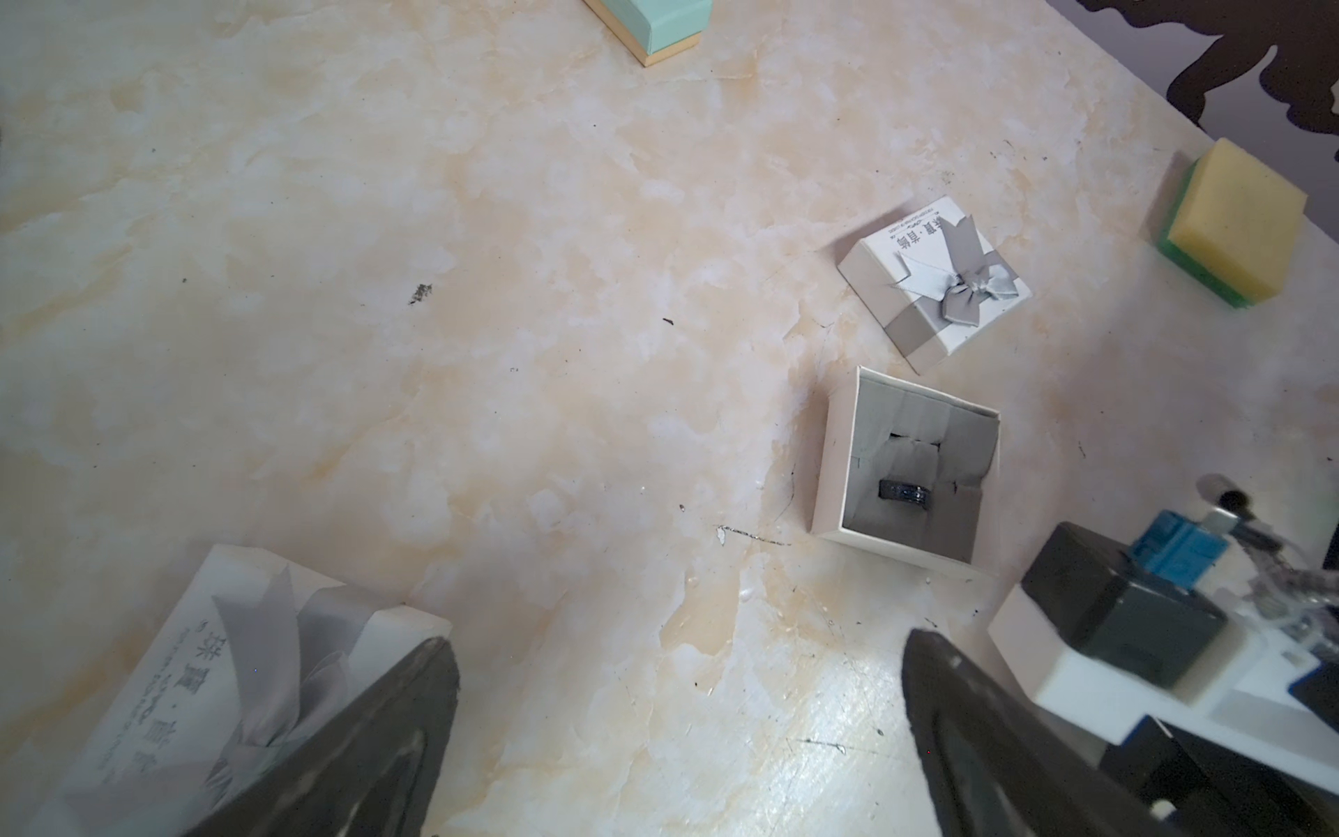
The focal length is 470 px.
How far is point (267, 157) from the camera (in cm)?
23.8
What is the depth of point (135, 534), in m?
0.176
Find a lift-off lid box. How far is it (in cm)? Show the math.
Position in the image: (833, 463)
Edge pixels: (891, 556), (918, 385)
Size in the image = √((918 − 891)² + (556 − 385)²) = 173 px
Actual size ≈ 7.5 cm
Depth = focal length × actual size / size in the image = 470 × 7.5 / 173 = 20.4 cm
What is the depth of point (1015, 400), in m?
0.267
